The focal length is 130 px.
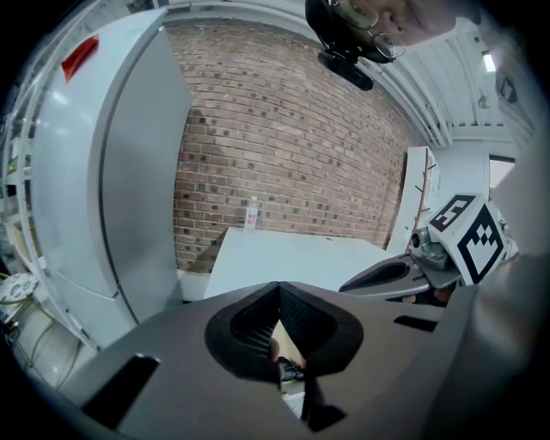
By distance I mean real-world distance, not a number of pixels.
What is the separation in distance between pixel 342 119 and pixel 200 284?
1.657 m

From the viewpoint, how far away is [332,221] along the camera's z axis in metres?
1.006

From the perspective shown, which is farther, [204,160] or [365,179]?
[365,179]

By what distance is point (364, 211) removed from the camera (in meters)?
1.091

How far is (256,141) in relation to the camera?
2.327 ft

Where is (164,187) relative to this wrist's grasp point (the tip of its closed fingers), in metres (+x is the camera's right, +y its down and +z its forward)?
(-0.534, -0.208, 0.384)

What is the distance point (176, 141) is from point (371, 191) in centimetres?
151.8

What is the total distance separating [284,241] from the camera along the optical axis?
74.8 centimetres

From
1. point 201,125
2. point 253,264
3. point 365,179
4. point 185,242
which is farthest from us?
point 365,179

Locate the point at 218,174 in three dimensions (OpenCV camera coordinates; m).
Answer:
(-0.336, -0.274, 0.704)

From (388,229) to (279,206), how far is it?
143.7cm

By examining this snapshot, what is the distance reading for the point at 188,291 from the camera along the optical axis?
2.617 ft

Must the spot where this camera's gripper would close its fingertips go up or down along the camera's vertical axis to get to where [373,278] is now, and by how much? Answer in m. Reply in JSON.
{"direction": "down", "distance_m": 0.021}

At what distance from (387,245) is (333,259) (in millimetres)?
1373

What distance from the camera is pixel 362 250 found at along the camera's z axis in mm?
839

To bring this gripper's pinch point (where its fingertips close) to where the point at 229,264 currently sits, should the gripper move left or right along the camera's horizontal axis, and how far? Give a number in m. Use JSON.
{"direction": "left", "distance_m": 0.170}

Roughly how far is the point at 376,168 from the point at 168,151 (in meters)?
1.571

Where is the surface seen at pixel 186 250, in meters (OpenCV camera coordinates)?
(-0.597, 0.202, 0.762)

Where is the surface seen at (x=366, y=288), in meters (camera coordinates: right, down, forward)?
(0.103, 0.078, 0.121)

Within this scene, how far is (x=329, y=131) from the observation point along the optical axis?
80.7 cm

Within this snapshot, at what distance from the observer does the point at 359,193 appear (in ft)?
3.342

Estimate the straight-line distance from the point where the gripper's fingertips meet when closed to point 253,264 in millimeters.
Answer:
386

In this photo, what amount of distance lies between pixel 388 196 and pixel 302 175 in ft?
3.583

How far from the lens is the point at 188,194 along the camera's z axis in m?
0.684

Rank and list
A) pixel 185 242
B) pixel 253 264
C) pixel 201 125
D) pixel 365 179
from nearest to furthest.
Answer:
pixel 253 264 → pixel 201 125 → pixel 185 242 → pixel 365 179

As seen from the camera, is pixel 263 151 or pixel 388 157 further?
pixel 388 157

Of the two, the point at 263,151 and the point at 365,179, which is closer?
the point at 263,151
